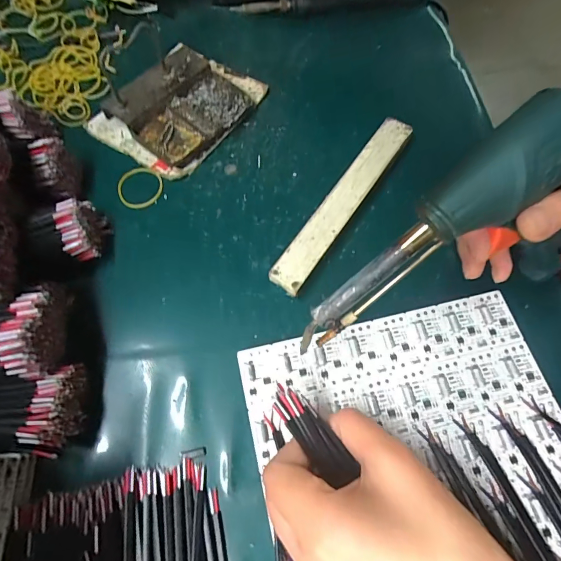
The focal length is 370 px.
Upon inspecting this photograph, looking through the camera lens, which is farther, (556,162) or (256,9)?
(256,9)

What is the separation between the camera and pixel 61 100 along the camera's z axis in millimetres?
374

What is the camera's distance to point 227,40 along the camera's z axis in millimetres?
428

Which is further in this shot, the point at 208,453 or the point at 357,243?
the point at 357,243

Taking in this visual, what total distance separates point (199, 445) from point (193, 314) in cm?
9.6

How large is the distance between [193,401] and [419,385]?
161mm

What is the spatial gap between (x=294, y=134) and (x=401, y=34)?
0.199 m

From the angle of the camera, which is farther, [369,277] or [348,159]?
[348,159]

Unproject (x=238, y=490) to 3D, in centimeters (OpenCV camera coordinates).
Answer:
(-2.8, 13.9, 24.5)

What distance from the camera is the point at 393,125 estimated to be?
349 mm

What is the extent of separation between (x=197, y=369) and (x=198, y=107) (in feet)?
0.852

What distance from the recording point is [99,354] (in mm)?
282

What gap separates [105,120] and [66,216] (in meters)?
0.141

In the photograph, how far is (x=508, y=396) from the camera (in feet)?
0.833

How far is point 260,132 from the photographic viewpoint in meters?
0.372

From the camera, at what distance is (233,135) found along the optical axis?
36.8cm

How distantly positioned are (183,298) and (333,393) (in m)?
0.138

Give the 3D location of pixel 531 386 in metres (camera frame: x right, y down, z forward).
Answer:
(0.174, 0.073, 0.257)

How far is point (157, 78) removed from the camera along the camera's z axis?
365 mm

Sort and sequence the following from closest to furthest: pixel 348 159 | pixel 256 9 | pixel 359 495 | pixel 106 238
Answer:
pixel 359 495 → pixel 106 238 → pixel 348 159 → pixel 256 9

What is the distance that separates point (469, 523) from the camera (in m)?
0.170

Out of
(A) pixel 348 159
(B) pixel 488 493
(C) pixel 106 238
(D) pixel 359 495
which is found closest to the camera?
(D) pixel 359 495

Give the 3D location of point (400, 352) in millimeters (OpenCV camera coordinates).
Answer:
(86, 52, 267)
